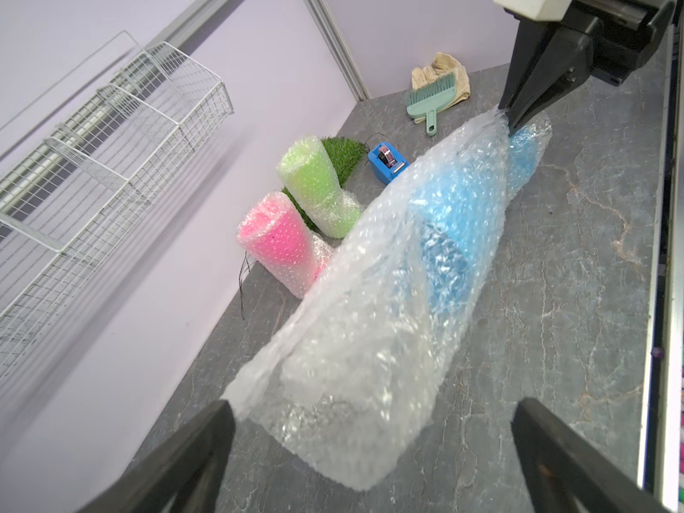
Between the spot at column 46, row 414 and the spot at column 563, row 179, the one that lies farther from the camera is the spot at column 46, row 414.
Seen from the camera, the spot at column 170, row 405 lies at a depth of 621 mm.
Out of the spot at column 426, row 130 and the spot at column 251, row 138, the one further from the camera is the spot at column 251, row 138.
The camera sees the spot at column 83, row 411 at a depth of 582 mm.
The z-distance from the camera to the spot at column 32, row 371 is 533 mm.
